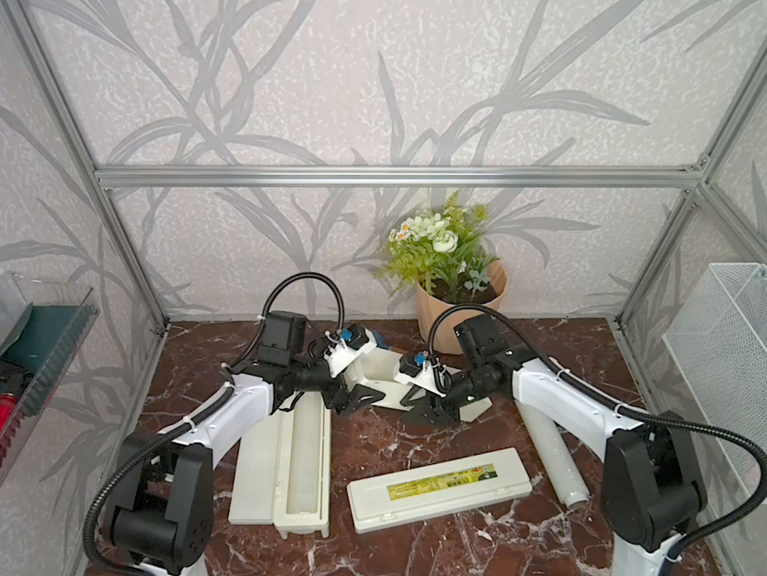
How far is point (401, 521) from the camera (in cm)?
89.1
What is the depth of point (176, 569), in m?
0.502
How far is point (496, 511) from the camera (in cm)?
91.3
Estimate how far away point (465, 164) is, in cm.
96.5
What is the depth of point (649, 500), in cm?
51.0
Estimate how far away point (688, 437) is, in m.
0.524
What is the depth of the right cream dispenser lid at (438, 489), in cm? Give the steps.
Edge pixels: (433, 465), (444, 513)
Real size: about 9.1 cm
Size in pixels = sqrt((444 - 433)^2 + (513 - 465)^2) = 49 px
Focal length: about 490 px
Depth = focal length * real size / size in pixels = 490 * 9.1 / 49 = 91.0 cm
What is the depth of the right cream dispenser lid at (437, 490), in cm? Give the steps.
Edge pixels: (349, 510), (525, 469)
Real size: about 34.4 cm
Size in pixels = sqrt((525 - 349)^2 + (510 - 469)^2) = 181 px
Depth = focal length * real size / size in pixels = 490 * 34.4 / 181 = 93.1 cm
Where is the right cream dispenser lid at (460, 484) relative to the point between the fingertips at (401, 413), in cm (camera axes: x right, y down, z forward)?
11.3, 13.8, 3.6
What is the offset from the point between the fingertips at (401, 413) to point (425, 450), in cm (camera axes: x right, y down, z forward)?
5.7, 9.0, 11.8
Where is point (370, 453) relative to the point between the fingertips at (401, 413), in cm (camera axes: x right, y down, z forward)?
-5.5, 9.5, 11.7
